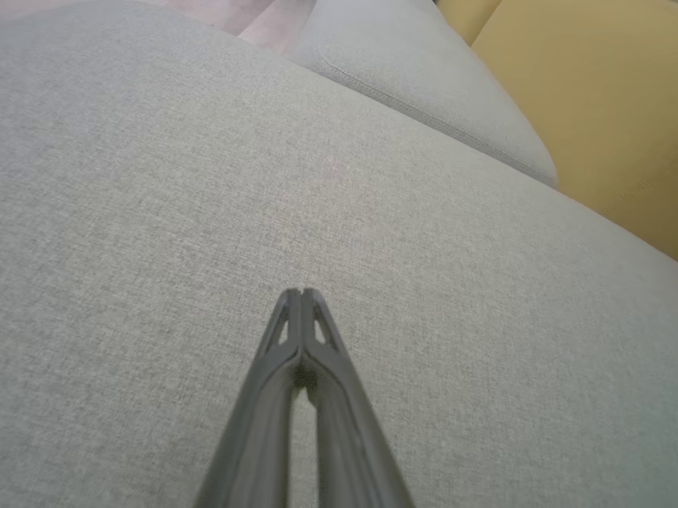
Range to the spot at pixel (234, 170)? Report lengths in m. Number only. 0.208
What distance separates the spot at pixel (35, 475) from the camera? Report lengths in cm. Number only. 9.4
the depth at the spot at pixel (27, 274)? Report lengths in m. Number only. 0.123
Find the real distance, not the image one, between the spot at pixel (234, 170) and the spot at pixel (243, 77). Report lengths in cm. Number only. 13.6
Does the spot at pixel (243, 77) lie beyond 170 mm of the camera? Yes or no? yes
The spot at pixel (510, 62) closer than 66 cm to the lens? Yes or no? no
